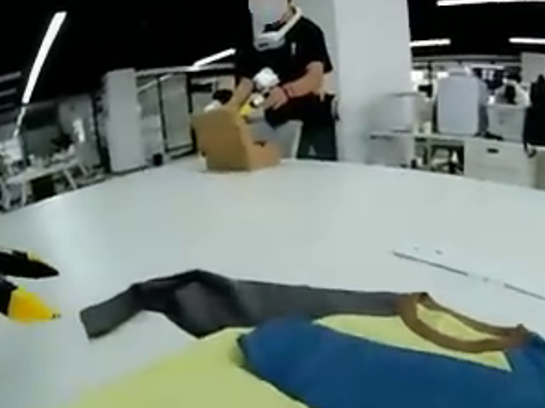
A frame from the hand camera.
Please report the distance between the lens and the spot at pixel (x=139, y=239).
74 cm
Which has more distance from the camera: the spot at pixel (x=525, y=353) or the spot at pixel (x=148, y=144)?
The spot at pixel (x=148, y=144)
Work out how far the spot at pixel (x=76, y=114) is from the camera's viewpoint.
558 cm
If I'm looking through this camera, how far away is the spot at pixel (x=505, y=39)?
483 cm
